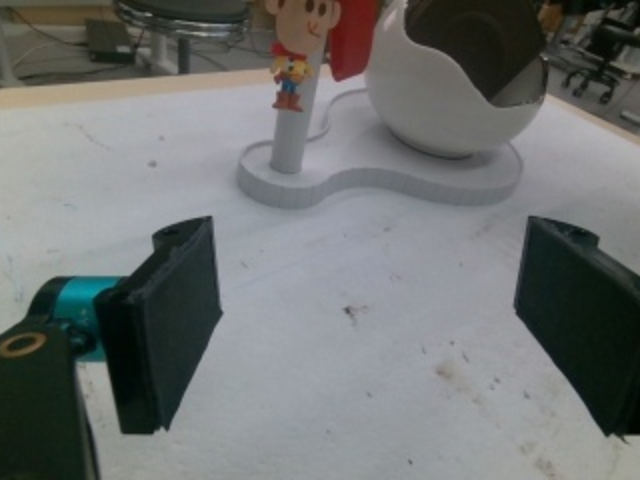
Question: Estimate how far from the lens the surface at x=25, y=253 is. Give it in centimetres. Just the number.
Answer: 19.3

Question: What distance is the surface at x=93, y=163 from the camera at, in centimetres? Just the number.
Answer: 25.6

Question: Check: the small cartoon figure charm at x=289, y=75 nearer than 10 cm to camera? Write 1 for yes and 0 for no.
Answer: 0

Question: Which one's nearer, the surface at x=151, y=101 or the surface at x=297, y=425?
Answer: surface at x=297, y=425

Question: How far away does the surface at x=481, y=19 sit from the point where this was shot, in centimetres? Just the number.
Answer: 29.9

